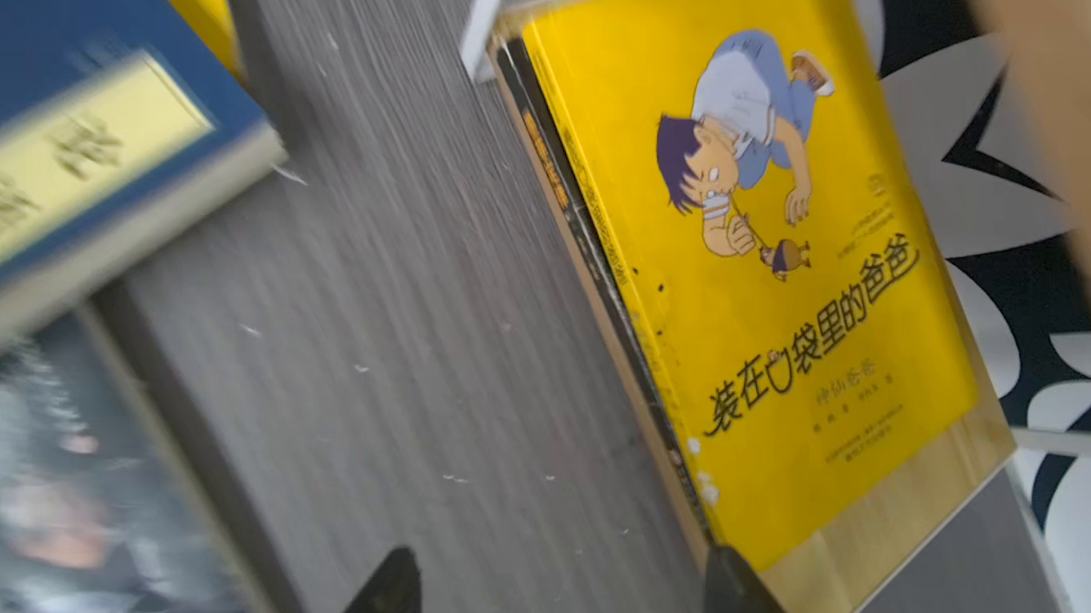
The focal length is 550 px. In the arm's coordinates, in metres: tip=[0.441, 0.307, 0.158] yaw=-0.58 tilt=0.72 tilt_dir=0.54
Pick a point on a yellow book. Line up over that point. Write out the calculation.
Yellow book: pixel (750, 274)
Spot straight below the gripper: (432, 446)
Error right in the image ≈ 0.115 m
Error up in the image ≈ 0.065 m
Image right, in the arm's axes = (cos(yaw), sin(yaw)) = (cos(-0.58), sin(-0.58)) = (0.836, -0.548)
Image up, in the arm's axes = (-sin(yaw), cos(yaw)) = (0.548, 0.836)
Move = error right × image right + error up × image up = 0.115 × (0.836, -0.548) + 0.065 × (0.548, 0.836) = (0.132, -0.009) m
Goal = tip + move = (0.441, 0.307) + (0.132, -0.009) = (0.573, 0.298) m
Distance to move = √(0.132² + (-0.009)²) = 0.132 m
Lined up to begin with (within 0.02 m)? 0.132 ≥ 0.02, so no
